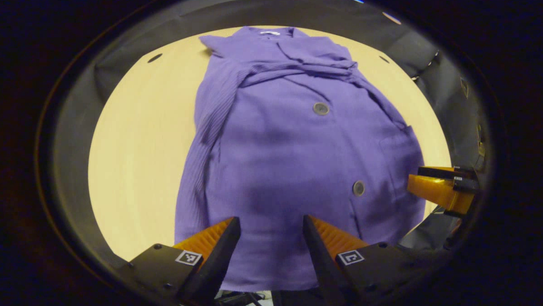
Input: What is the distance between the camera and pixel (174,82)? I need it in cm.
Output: Approx. 22.2 cm
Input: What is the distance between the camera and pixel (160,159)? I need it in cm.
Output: Approx. 18.0 cm
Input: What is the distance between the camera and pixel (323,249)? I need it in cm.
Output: Approx. 8.2 cm
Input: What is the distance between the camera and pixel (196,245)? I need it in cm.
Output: Approx. 8.6 cm
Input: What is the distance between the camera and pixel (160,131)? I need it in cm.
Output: Approx. 19.3 cm
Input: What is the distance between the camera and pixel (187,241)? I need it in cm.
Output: Approx. 8.7 cm
